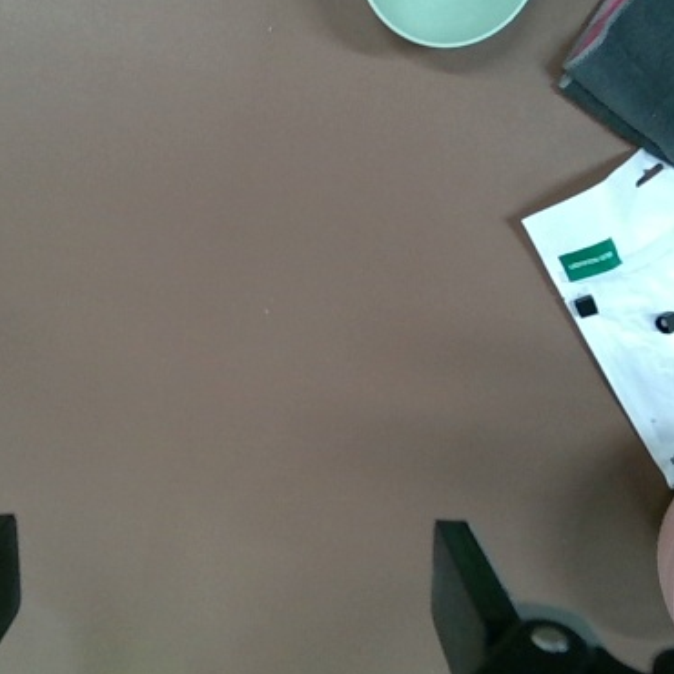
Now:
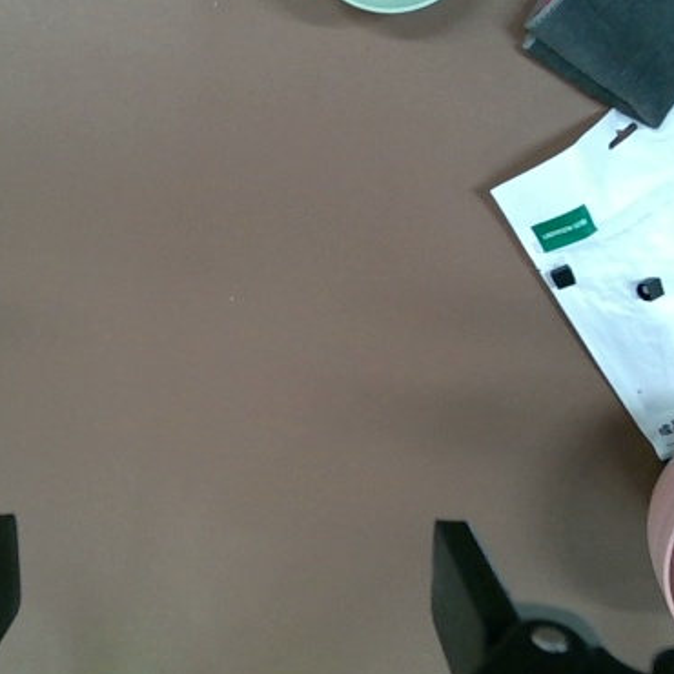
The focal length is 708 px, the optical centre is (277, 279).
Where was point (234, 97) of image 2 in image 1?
[282, 118]
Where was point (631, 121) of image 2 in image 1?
[657, 161]
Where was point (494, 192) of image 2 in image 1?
[525, 221]
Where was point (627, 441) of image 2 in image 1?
[639, 469]
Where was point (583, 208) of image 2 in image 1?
[610, 241]
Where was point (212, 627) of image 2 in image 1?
[224, 634]
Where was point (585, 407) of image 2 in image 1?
[600, 434]
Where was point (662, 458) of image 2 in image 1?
[672, 487]
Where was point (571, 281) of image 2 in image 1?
[593, 311]
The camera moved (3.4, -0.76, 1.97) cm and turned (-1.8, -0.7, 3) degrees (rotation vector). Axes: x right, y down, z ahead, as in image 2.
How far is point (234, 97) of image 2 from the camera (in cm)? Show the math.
In image 1: (282, 118)
Lens distortion: small
Without the rotation = (282, 118) rotated by (1.8, 0.7, -3) degrees = (282, 94)
Disparity in x = 282 - 234 = 48 px
Pixels from centre = 282 - 277 = 5 px
Depth = (focal length · move right - pixels from centre · move ahead) / disparity = (708 · 3.4 - 5 · 1.97) / 48 = (2407.2 - 9.85) / 48 = 2397.35 / 48 = 49.9 cm
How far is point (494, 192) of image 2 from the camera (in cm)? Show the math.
In image 1: (525, 221)
Lens distortion: small
Without the rotation = (525, 221) rotated by (1.8, 0.7, -3) degrees = (532, 185)
Disparity in x = 532 - 494 = 38 px
Pixels from centre = 532 - 277 = 255 px
Depth = (focal length · move right - pixels from centre · move ahead) / disparity = (708 · 3.4 - 255 · 1.97) / 38 = (2407.2 - 502.35) / 38 = 1904.85 / 38 = 50.1 cm
